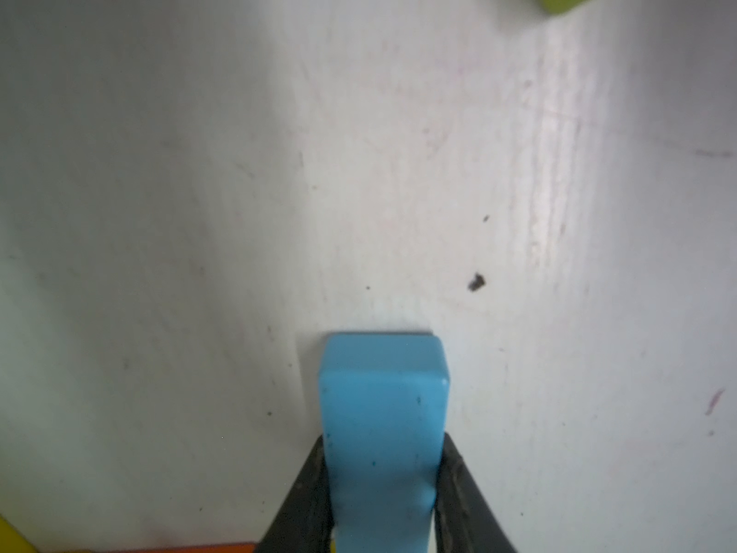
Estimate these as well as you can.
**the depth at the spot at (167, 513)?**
4.5 in.

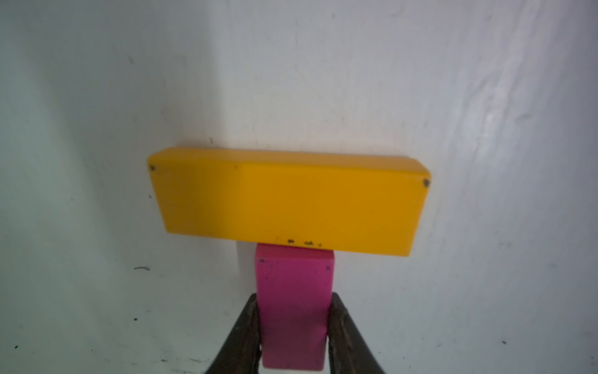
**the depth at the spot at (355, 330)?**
2.8 in.

